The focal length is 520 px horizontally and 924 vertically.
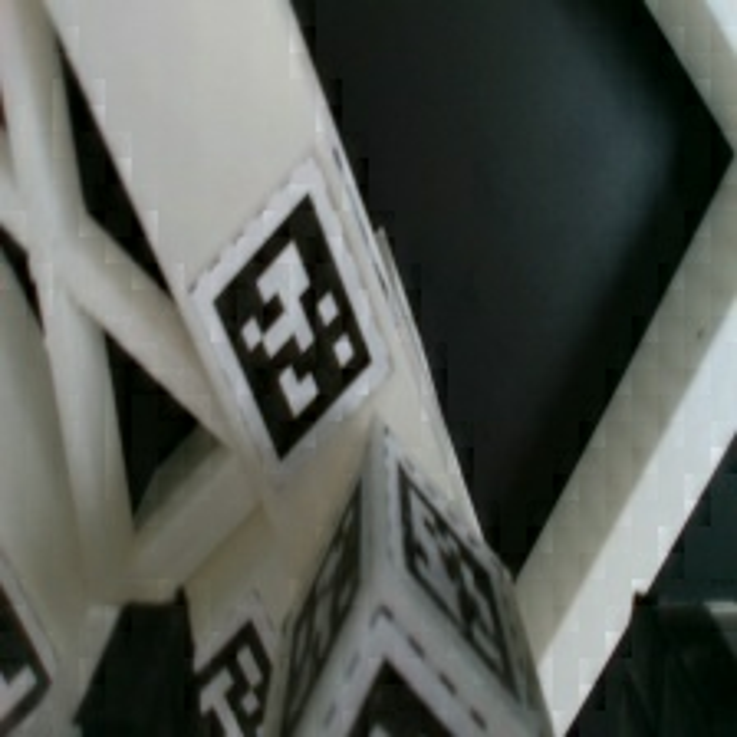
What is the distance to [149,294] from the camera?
4.29 inches

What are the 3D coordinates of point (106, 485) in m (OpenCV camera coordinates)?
(-0.057, 0.015, 0.112)

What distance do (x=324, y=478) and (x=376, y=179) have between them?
9.8cm

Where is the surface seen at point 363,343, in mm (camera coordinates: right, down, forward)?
(-2, -2, 96)

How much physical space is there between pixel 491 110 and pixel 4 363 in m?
0.15

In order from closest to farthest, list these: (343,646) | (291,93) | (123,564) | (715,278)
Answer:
(343,646) < (291,93) < (123,564) < (715,278)

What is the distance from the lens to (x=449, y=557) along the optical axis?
8.2cm

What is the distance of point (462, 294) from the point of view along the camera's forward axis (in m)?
0.19

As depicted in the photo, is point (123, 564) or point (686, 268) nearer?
point (123, 564)

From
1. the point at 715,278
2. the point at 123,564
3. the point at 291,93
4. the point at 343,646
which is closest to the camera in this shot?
the point at 343,646

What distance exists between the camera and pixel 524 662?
0.08 meters

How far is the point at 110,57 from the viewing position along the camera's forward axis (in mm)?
86

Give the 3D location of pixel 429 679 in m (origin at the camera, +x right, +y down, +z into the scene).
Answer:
(0.007, 0.023, 0.067)

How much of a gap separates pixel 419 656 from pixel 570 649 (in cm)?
14.2

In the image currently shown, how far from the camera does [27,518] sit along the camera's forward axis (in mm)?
107

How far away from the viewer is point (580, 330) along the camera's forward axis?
0.649 ft

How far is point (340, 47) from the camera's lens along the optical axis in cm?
17.6

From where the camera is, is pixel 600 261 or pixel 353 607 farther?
pixel 600 261

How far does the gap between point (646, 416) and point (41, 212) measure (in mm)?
183

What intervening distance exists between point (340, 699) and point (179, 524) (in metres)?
0.06

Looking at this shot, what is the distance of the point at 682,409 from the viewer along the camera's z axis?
0.17 meters

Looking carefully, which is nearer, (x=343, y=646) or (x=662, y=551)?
(x=343, y=646)

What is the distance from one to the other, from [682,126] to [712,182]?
0.057 feet
